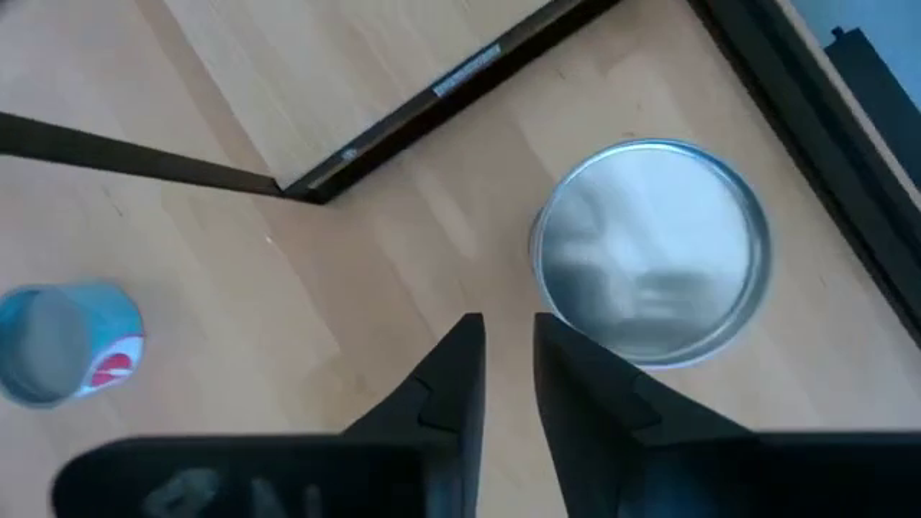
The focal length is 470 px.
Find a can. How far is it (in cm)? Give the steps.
Position in the image: (651, 243)
Endpoints: (556, 187), (754, 311)
Size in the image = sqrt((754 - 556)^2 + (311 - 187)^2) = 234 px
Real size ≈ 7.0 cm
Depth = focal length * real size / size in the image = 470 * 7.0 / 234 = 14.1 cm
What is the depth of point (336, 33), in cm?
20.1
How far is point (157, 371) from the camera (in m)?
0.268
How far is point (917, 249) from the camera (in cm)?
19.9
